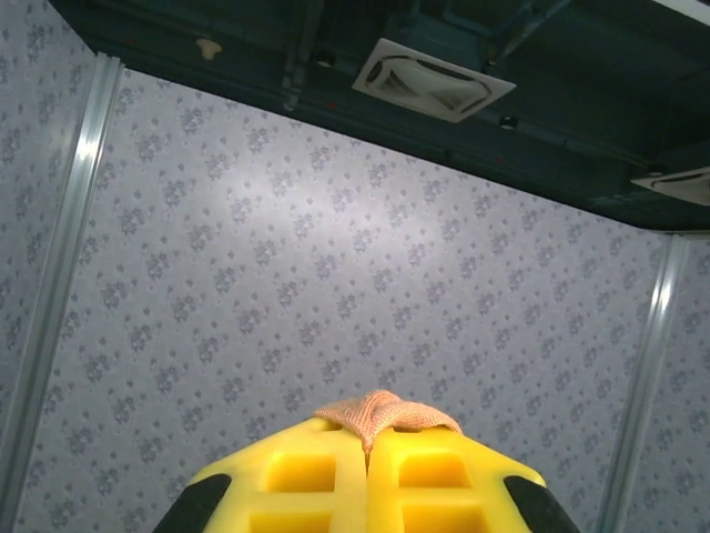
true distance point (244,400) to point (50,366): 32.4 cm
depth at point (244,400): 80.2 cm
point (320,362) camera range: 83.2 cm
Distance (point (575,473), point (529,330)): 36.2 cm
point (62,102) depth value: 62.9 cm
